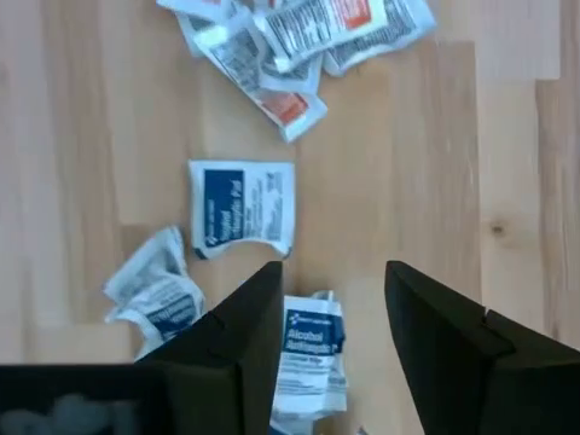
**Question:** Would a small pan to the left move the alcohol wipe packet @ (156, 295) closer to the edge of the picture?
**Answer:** no

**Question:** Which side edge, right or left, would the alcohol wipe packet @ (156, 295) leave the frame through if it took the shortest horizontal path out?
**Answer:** left

